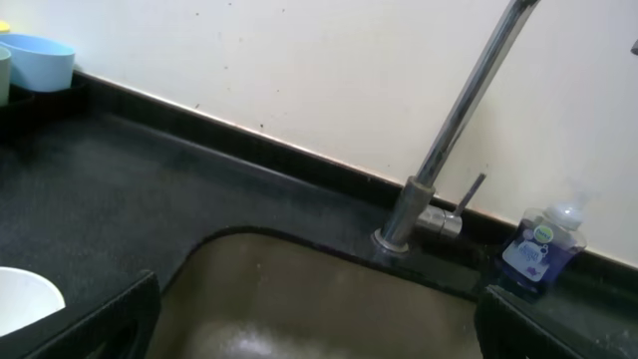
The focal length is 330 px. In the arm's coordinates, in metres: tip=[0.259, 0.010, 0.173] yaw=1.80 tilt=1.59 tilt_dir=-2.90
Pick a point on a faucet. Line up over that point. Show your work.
Faucet: pixel (449, 130)
Spot straight below the gripper: below the image
Gap right in the image ≈ 0.147 m
Gap up in the image ≈ 0.286 m
Image right, in the arm's axes = (cos(yaw), sin(yaw)) = (cos(1.80), sin(1.80)) = (-0.227, 0.974)
Image up, in the arm's axes = (-sin(yaw), cos(yaw)) = (-0.974, -0.227)
Move = gap right · image right + gap up · image up = 0.147 · (-0.227, 0.974) + 0.286 · (-0.974, -0.227) = (-0.312, 0.078) m
Target = tip + move = (0.259, 0.010) + (-0.312, 0.078) = (-0.053, 0.088) m
Distance to move = √((-0.312)² + 0.078²) = 0.322 m
Lined up before the move (within 0.02 m)? 0.322 ≥ 0.02, so no
